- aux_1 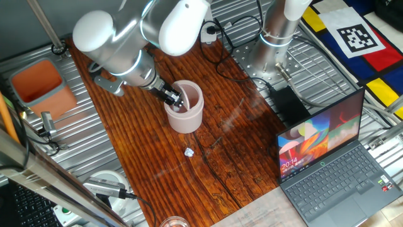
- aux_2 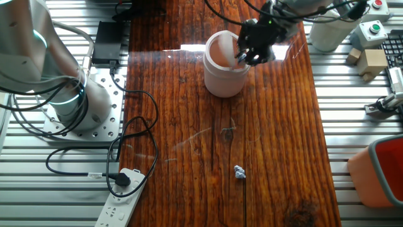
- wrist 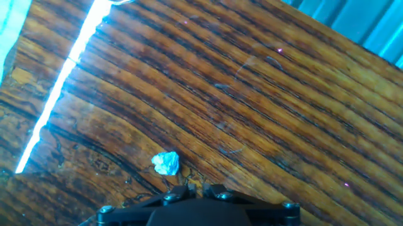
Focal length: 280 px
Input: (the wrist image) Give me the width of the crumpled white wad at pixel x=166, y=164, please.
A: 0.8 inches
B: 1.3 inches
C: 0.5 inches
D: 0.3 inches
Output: B
